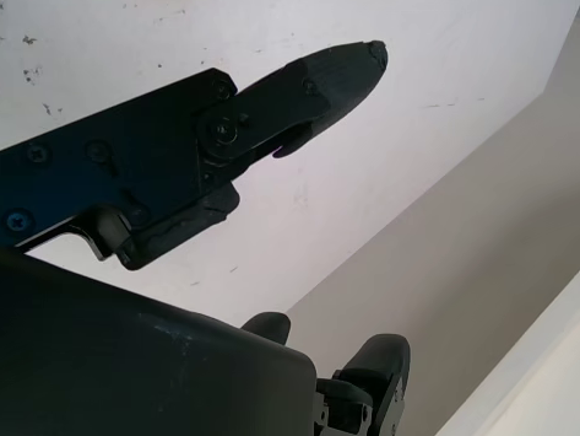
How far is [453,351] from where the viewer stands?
0.90m

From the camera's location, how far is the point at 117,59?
0.972 feet

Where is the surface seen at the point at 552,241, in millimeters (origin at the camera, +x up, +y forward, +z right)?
(-48, 999, 540)

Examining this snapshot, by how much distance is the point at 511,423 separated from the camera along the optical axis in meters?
0.85

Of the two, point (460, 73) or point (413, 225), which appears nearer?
point (460, 73)

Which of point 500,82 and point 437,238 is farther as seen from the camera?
point 437,238

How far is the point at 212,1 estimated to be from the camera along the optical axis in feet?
1.05

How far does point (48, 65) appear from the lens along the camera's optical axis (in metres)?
0.27

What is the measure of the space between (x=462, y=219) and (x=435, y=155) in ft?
1.01

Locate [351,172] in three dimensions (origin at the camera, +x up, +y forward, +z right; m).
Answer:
(0.055, 0.591, 0.074)

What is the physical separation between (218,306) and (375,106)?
289mm

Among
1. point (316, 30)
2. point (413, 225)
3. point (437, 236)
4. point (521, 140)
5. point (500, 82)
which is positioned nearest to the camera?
point (316, 30)

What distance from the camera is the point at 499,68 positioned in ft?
2.39

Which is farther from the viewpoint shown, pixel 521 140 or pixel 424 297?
pixel 521 140

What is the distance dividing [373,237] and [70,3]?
0.59m

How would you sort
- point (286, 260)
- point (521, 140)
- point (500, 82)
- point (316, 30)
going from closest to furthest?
point (316, 30), point (286, 260), point (500, 82), point (521, 140)

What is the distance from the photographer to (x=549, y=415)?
0.85m

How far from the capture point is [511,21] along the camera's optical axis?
66.5cm

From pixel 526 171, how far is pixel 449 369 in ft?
1.55

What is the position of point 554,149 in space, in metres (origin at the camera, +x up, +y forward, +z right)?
(0.153, 1.094, 0.593)

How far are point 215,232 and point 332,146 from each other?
16.2cm

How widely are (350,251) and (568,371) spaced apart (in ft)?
1.68

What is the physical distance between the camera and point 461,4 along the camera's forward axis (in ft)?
1.80
